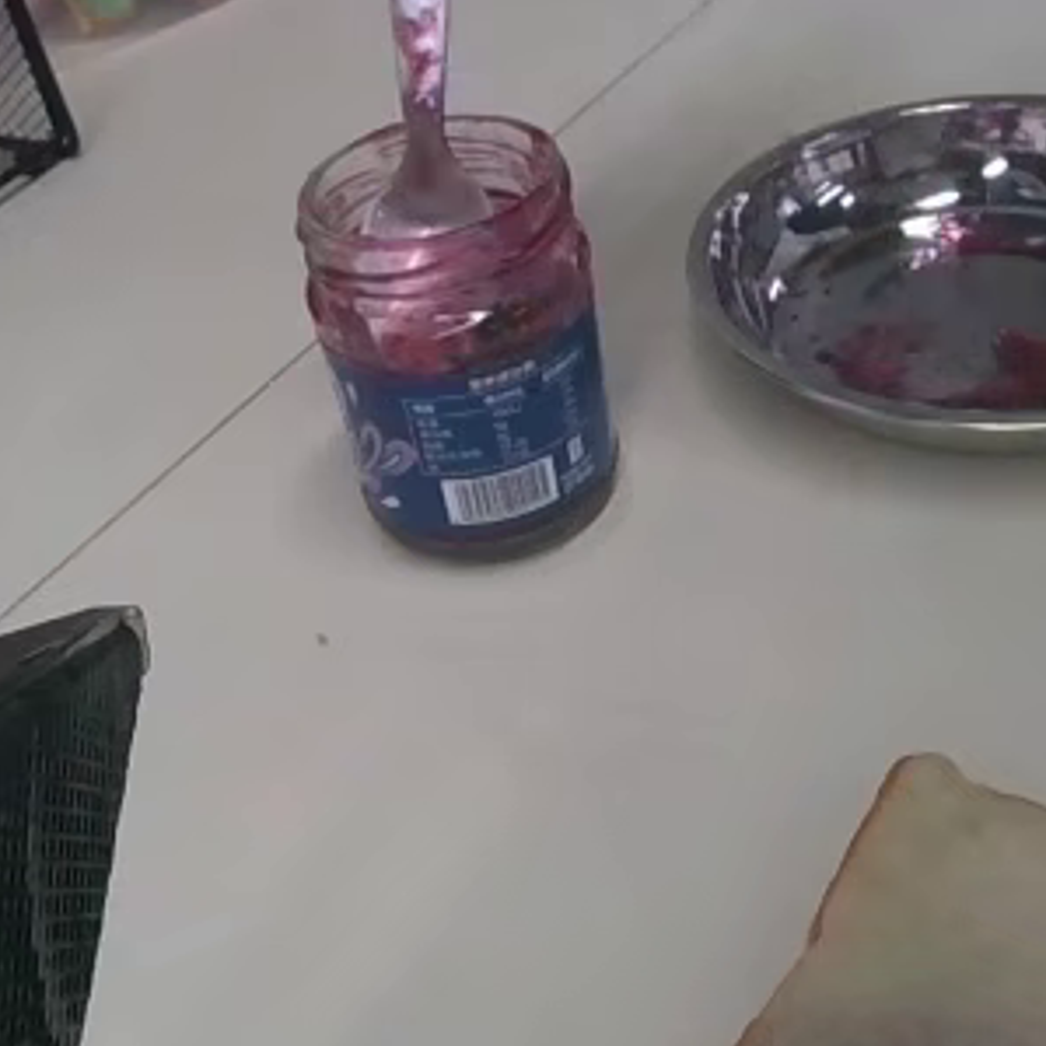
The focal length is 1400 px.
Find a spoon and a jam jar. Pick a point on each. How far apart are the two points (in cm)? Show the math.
Spoon: at (435, 197), depth: about 26.2 cm
Jam jar: at (460, 337), depth: about 26.5 cm
Difference across the image: about 2.7 cm
Depth difference = 26.5 - 26.2 = 0.3 cm
Straight-line distance = sqrt(difference across the image^2 + depth difference^2) = sqrt(2.7^2 + 0.3^2) = 2.7 cm
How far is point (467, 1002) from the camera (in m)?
0.229
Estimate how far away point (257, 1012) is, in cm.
23.4
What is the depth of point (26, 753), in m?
0.078
